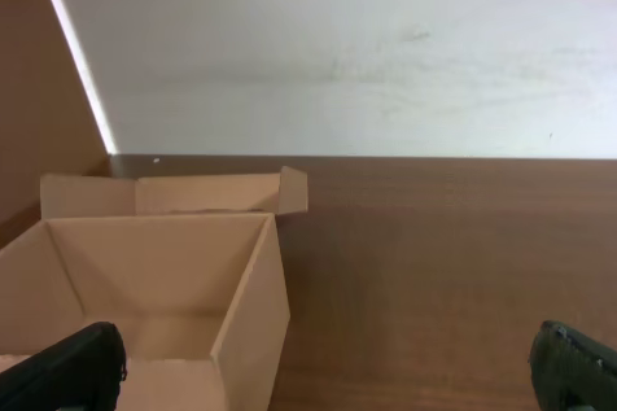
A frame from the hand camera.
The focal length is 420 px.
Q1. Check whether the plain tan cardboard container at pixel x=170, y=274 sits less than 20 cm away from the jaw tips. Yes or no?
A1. No

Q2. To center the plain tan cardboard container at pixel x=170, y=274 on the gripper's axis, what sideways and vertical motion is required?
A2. 13.1 cm to the left / 13.7 cm down

